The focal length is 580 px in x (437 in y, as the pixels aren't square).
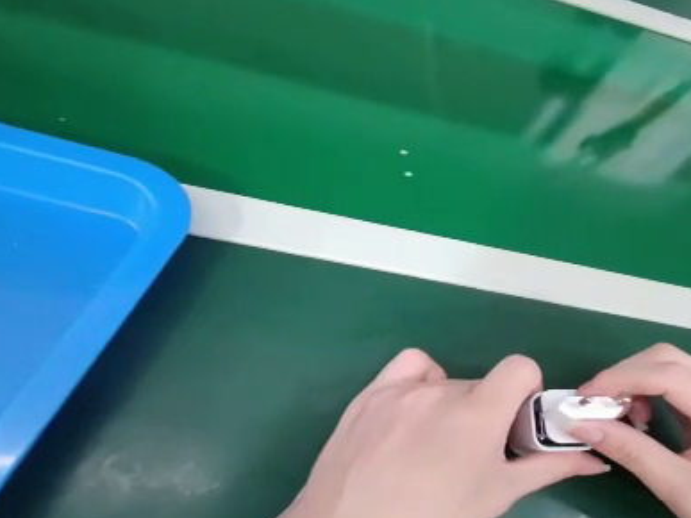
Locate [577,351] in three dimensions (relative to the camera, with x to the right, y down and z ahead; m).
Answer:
(0.143, 0.076, 0.339)

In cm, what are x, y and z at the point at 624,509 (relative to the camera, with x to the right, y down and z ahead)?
(14.1, 17.0, 27.2)

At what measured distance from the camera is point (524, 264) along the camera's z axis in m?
0.355

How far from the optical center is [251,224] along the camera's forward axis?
0.354 metres

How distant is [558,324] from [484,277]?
60 mm

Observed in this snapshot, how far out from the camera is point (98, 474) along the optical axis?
0.932 feet

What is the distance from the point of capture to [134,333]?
32.2 centimetres

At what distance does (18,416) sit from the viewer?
25.8cm

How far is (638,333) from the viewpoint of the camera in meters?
0.347

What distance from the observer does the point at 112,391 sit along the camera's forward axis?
1.002 feet

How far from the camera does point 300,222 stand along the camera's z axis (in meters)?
0.357

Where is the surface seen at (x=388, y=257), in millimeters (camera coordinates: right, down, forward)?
(27, -1, 350)

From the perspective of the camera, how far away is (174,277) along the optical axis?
1.099 ft
